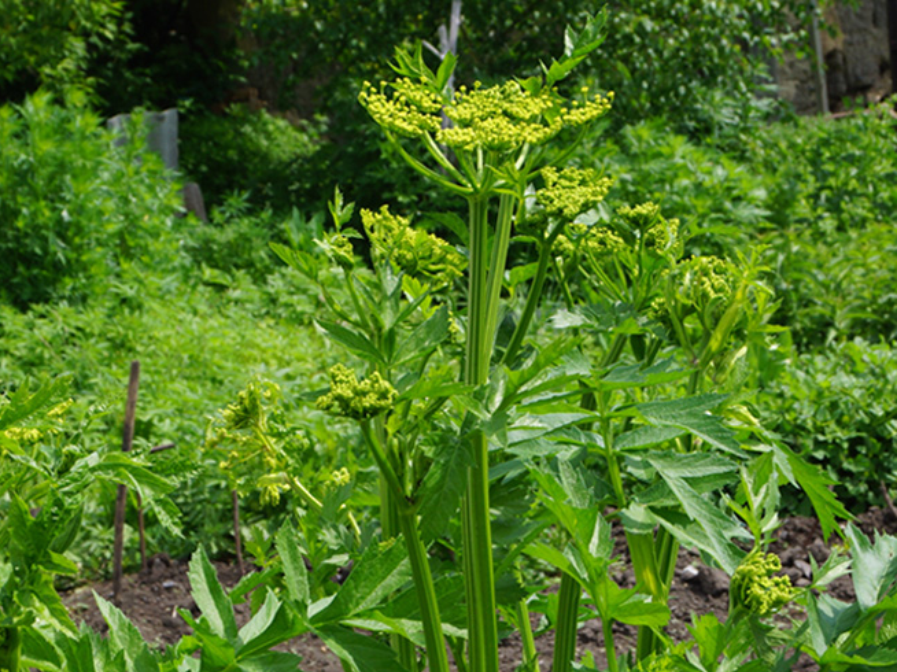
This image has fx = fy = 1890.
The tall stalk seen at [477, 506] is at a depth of 1.7 m.
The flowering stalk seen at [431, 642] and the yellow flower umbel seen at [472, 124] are 0.5 m apart.
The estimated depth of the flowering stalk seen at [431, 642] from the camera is 1.6 m.
